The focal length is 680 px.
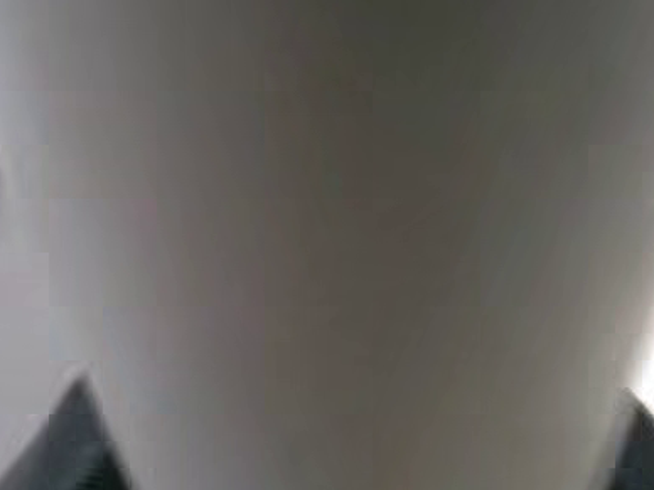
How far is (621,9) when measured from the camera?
0.043 m

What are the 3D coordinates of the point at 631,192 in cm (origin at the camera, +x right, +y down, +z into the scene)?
(2.2, -0.4, 5.2)

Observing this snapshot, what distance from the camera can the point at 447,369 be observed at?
5.3 centimetres

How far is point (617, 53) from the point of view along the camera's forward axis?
4.4cm

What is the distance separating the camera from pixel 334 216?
0.150ft

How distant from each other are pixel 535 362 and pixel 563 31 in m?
0.026

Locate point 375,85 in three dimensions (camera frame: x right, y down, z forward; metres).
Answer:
(0.003, -0.010, 0.042)

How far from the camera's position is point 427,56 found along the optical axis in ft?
0.136

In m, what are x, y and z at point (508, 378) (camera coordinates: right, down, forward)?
(0.014, 0.011, 0.055)

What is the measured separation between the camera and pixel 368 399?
0.054m

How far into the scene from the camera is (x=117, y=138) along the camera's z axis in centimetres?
4.6

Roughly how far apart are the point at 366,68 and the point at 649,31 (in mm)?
18

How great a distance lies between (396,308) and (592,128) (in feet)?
0.057

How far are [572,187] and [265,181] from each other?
21 millimetres

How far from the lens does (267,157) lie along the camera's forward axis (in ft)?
0.145

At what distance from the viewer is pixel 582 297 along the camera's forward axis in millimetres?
54
